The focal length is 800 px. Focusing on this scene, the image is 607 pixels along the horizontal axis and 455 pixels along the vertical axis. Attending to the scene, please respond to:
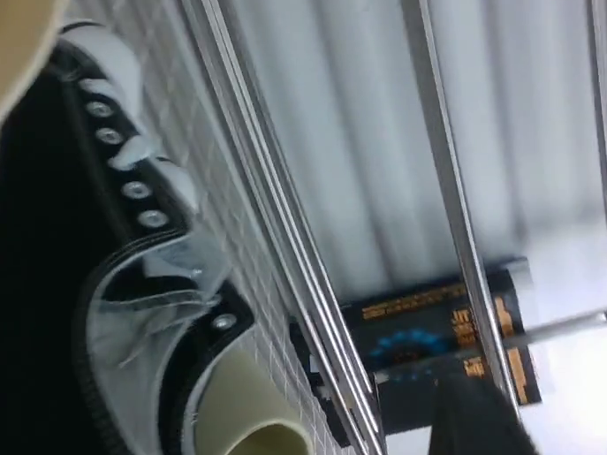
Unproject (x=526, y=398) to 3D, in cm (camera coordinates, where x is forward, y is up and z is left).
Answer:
(93.8, -19.7, -25.6)

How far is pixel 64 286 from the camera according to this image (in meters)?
0.28

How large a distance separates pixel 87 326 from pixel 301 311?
0.57 metres

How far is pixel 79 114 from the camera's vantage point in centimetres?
31.5

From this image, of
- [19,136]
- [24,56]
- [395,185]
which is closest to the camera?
[24,56]

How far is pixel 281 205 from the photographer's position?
757mm

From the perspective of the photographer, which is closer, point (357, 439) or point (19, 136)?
point (19, 136)

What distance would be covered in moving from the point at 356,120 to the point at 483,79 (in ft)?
0.41

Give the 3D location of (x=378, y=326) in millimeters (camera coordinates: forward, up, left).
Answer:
(904, -112, -84)

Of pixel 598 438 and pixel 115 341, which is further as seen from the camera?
pixel 598 438

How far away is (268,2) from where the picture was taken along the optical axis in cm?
71.2

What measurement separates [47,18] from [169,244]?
0.292 ft

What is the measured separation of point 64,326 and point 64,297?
0.01 metres

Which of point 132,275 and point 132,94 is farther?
point 132,94

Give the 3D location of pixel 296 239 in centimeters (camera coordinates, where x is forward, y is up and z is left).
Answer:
(78.7, -1.2, 0.7)

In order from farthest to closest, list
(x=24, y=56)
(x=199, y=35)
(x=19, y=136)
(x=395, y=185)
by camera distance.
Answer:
(x=395, y=185) → (x=199, y=35) → (x=19, y=136) → (x=24, y=56)

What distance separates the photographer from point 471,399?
0.350ft

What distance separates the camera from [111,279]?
0.28 meters

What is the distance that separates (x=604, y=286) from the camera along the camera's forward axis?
2.976 feet

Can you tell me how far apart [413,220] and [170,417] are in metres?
0.58

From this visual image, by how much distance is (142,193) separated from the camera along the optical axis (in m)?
0.30

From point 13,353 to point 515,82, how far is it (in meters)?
0.62

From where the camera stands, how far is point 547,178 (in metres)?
0.83
